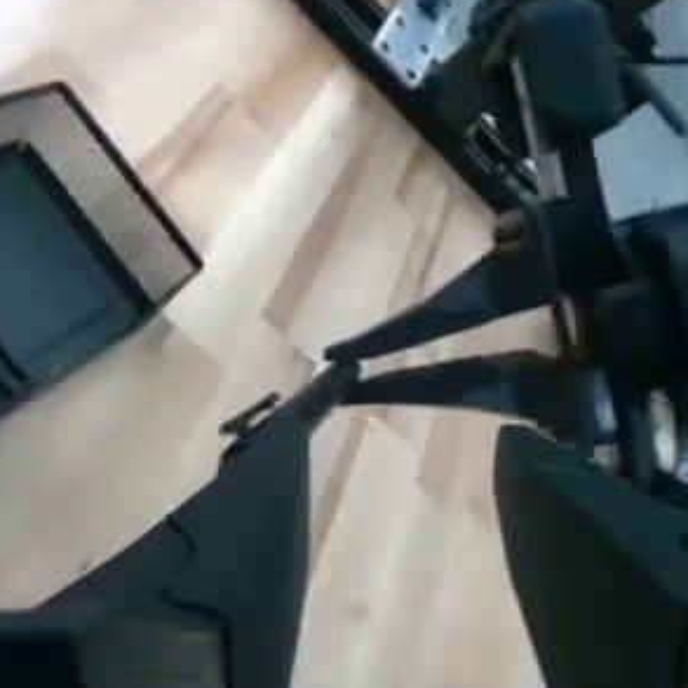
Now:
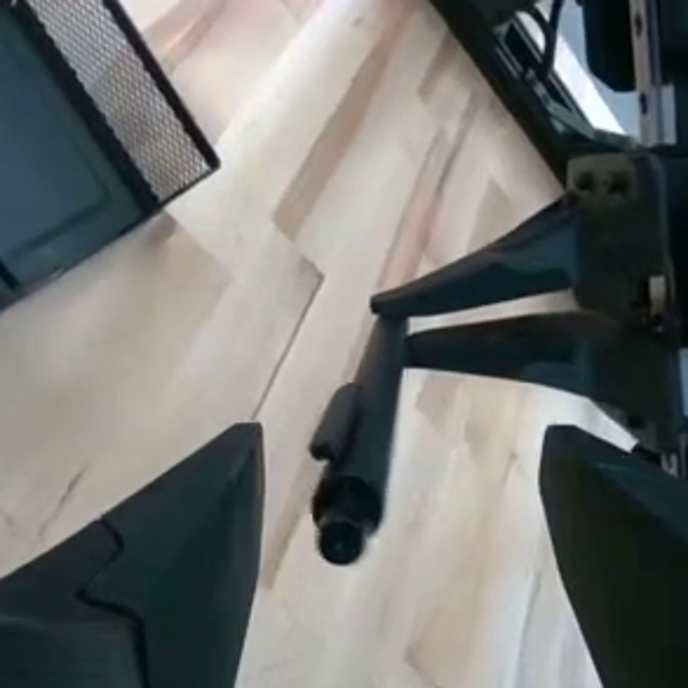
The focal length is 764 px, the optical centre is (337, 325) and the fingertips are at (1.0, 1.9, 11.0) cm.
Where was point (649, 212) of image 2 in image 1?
[537, 252]
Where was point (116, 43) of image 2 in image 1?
[108, 172]
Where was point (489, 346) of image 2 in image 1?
[429, 380]
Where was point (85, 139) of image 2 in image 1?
[87, 256]
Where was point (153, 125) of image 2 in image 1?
[145, 239]
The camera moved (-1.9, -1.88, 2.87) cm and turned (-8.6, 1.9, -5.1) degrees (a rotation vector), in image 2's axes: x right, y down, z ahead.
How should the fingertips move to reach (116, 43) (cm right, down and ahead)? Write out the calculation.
In image 1: (108, 172)
Lens distortion: small
With the camera's turn undone = (108, 172) rotated by (8.6, -1.9, 5.1) degrees = (90, 23)
Parallax in x = 90 - 116 = -26 px
Pixels from centre = 90 - 337 = -247 px
Depth = (focal length * move right - pixels from centre * move ahead) / parallax = (764 * (-1.9) - (-247) * 2.87) / (-26) = (-1451.6 - (-708.89)) / (-26) = -742.71 / (-26) = 28.6 cm
Right of the camera = (x - centre x) * depth / focal length = (116 - 337) * 28.6 / 764 = -8.3 cm
Down from the camera = (y - centre y) * depth / focal length = (43 - 325) * 28.6 / 764 = -10.6 cm
From the fingertips = (right, down, depth) - fingertips = (-8.3, -10.6, 28.6) - (1.0, 1.9, 11.0) = (-9.3, -12.5, 17.6) cm
Between the fingers? no
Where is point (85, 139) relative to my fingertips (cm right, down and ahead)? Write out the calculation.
In image 1: (87, 256)
Lens distortion: small
With the camera's turn undone = (87, 256) rotated by (8.6, -1.9, 5.1) degrees = (64, 112)
Parallax in y = 112 - 139 = -27 px
Pixels from centre = 112 - 325 = -213 px
Depth = (focal length * move down - pixels from centre * move ahead) / parallax = (764 * (-1.88) - (-213) * 2.87) / (-27) = (-1436.32 - (-611.31)) / (-27) = -825.01 / (-27) = 30.6 cm
Right of the camera = (x - centre x) * depth / focal length = (85 - 337) * 30.6 / 764 = -10.1 cm
Down from the camera = (y - centre y) * depth / focal length = (139 - 325) * 30.6 / 764 = -7.4 cm
From the fingertips = (right, down, depth) - fingertips = (-10.1, -7.4, 30.6) - (1.0, 1.9, 11.0) = (-11.1, -9.3, 19.6) cm
Between the fingers? no
